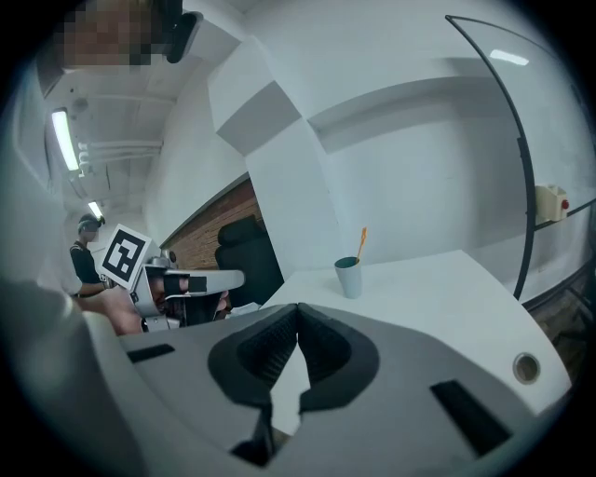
**Estimate depth: the surface at 345,132. (in inches) A rough figure will do. Just the number.**
24

**Where along the depth axis is the surface at 371,154, counting from the camera (inches)? A rough figure will do. Just the number.**
23

**How far into the scene is the surface at 403,304, counting from the camera (inches)? A rough figure will do. Just the number.**
12

**I want to know how far the surface at 371,154 is from the surface at 403,304. (in inches) A rough figure will do. Just the number.**
26

